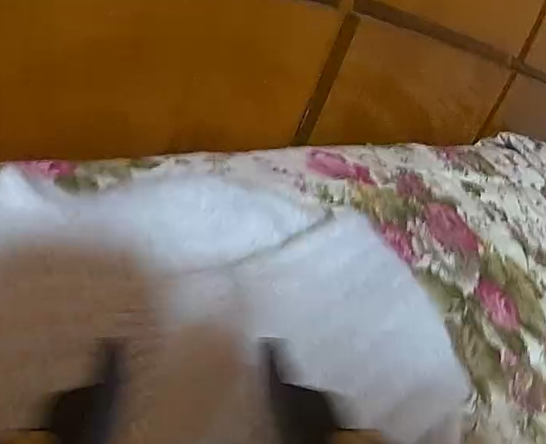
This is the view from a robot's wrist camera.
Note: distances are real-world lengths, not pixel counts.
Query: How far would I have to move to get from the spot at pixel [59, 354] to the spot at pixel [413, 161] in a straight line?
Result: 42.6 centimeters.
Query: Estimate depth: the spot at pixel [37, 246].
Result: 21.2 centimeters.
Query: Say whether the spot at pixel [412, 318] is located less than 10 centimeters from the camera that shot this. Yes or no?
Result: No.
